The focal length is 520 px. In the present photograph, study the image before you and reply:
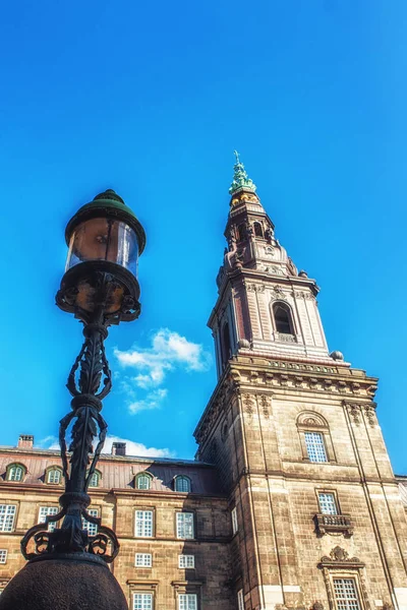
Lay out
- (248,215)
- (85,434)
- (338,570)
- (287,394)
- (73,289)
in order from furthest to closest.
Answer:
(248,215)
(287,394)
(338,570)
(73,289)
(85,434)

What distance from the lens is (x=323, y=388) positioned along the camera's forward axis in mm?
32750

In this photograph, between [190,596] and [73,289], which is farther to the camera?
[190,596]

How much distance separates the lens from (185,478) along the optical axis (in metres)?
31.6

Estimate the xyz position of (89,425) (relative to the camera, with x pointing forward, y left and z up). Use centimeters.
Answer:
(539, 119, -125)

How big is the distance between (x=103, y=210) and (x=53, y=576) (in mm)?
4170

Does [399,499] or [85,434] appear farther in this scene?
[399,499]

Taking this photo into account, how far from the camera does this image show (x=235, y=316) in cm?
3681

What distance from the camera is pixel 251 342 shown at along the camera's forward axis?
34719 millimetres

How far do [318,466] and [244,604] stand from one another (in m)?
8.19

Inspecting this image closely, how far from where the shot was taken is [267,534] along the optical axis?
2545 cm

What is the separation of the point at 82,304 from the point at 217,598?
83.4 ft

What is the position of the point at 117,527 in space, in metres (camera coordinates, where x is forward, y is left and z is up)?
(27.86, 4.61, -11.93)

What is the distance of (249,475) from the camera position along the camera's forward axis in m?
27.3

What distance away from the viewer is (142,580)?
26.3 meters

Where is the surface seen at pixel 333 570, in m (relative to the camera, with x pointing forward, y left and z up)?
(25.58, -6.39, -13.11)

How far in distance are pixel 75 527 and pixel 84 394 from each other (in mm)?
1410

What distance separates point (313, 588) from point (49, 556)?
79.2ft

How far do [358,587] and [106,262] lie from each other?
25.6m

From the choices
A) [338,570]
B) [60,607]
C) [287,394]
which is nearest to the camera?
[60,607]

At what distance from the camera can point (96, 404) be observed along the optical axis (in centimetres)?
561

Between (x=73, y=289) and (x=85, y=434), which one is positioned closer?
(x=85, y=434)

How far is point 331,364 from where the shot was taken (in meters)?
34.4
